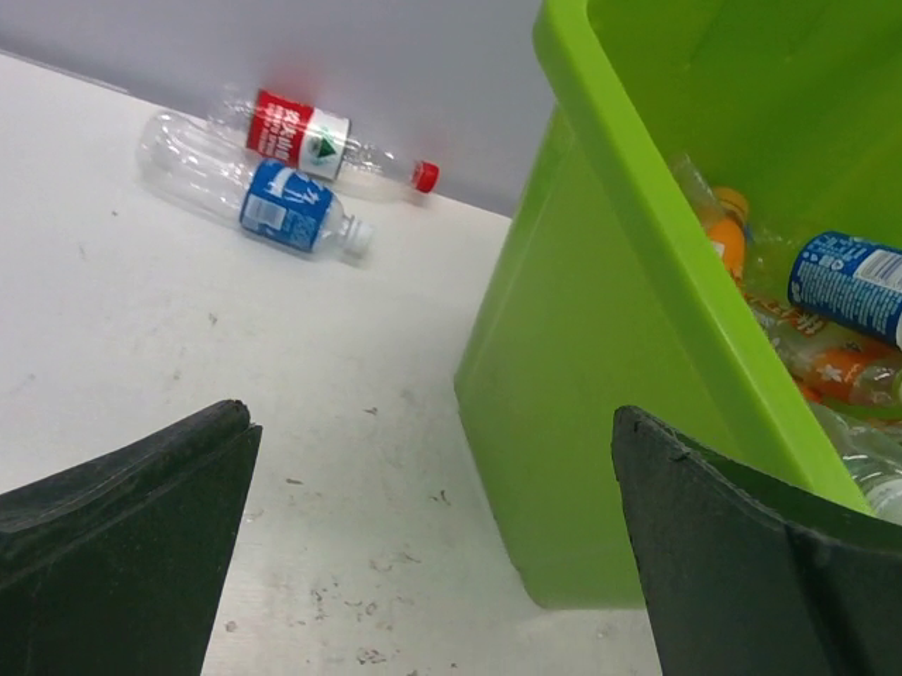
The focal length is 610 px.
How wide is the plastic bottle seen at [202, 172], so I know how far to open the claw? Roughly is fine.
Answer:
That'd be about 7 centimetres.
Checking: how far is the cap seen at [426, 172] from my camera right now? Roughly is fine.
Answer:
Roughly 67 centimetres.
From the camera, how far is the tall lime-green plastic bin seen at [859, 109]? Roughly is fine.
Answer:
39 centimetres or so.
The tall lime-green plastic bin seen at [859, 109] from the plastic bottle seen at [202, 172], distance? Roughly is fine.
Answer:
They're about 53 centimetres apart.
